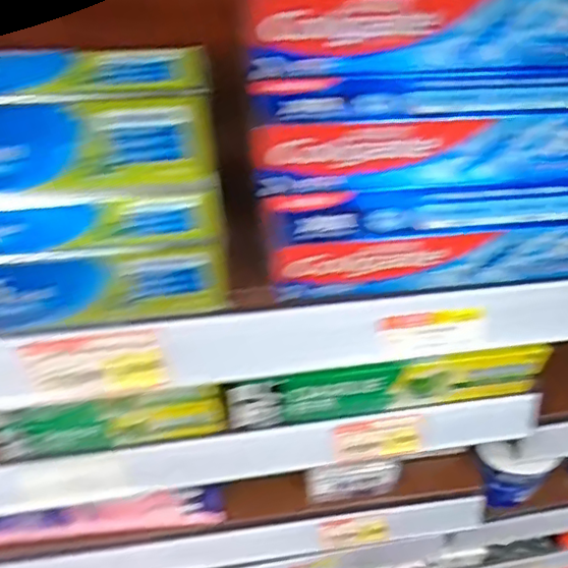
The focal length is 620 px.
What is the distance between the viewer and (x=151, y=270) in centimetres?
31.7

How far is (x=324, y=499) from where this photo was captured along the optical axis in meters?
0.596

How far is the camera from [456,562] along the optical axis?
101.6cm

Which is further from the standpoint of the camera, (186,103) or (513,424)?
(513,424)

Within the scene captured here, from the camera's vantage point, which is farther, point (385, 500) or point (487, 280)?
point (385, 500)

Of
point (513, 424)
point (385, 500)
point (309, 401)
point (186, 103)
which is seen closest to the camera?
point (186, 103)

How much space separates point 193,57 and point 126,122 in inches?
1.82

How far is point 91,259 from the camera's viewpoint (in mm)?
313

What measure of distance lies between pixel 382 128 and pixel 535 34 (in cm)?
10.1

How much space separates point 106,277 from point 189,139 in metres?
0.079

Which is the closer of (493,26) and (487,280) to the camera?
(493,26)

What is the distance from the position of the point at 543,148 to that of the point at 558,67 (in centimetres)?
4.4

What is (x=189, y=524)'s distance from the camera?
59.5 cm

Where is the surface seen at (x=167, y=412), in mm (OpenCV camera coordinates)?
(-82, 92, 445)

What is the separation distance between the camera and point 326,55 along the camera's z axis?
322mm

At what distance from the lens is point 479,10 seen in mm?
320

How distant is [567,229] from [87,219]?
0.254m

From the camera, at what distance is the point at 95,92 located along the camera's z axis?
0.955 ft

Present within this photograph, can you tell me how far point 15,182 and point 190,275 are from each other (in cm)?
9.5

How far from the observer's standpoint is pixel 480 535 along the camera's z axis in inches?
36.81

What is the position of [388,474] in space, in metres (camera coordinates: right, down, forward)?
(0.101, 0.185, 0.586)

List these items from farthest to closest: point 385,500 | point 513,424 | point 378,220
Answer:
point 385,500 → point 513,424 → point 378,220

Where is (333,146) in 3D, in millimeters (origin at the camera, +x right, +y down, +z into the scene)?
(26, -71, 324)
